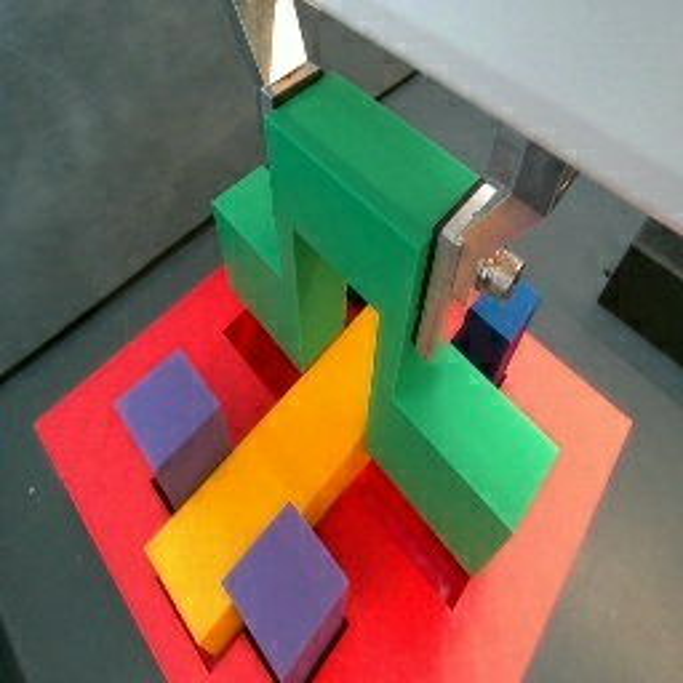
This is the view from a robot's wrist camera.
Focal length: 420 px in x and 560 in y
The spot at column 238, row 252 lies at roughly 8.1 inches from the camera.
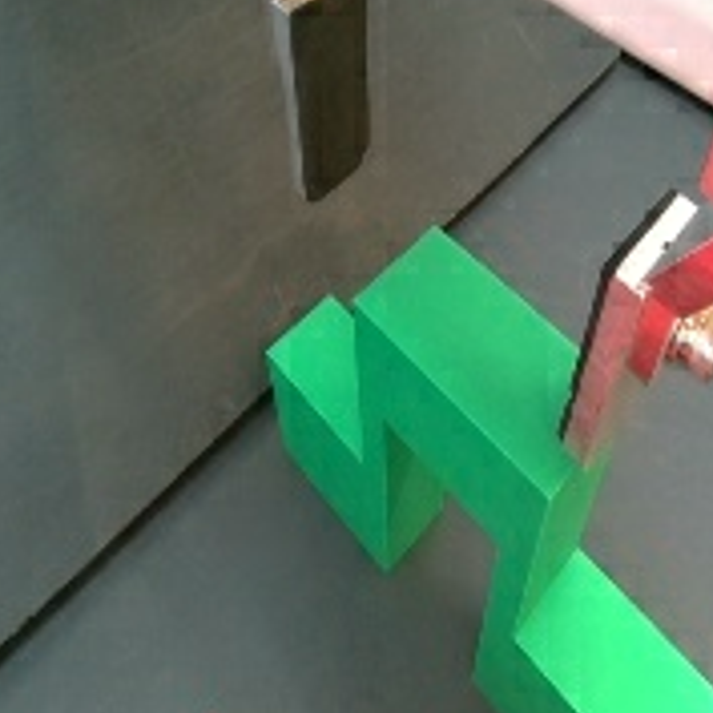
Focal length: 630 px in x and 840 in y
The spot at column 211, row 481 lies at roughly 10.0 inches from the camera.
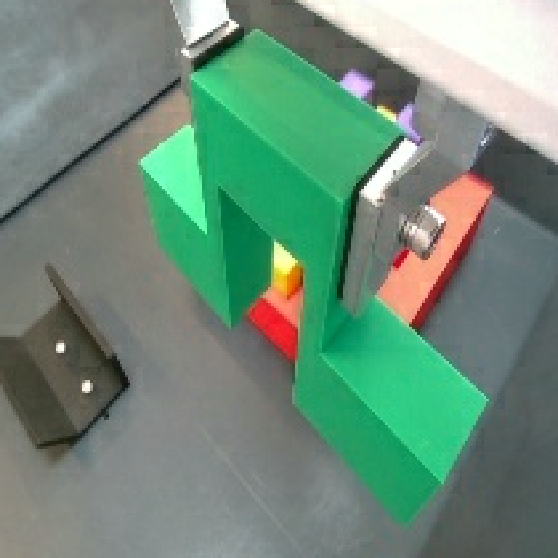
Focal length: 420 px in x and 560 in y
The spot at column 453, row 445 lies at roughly 5.4 inches from the camera.
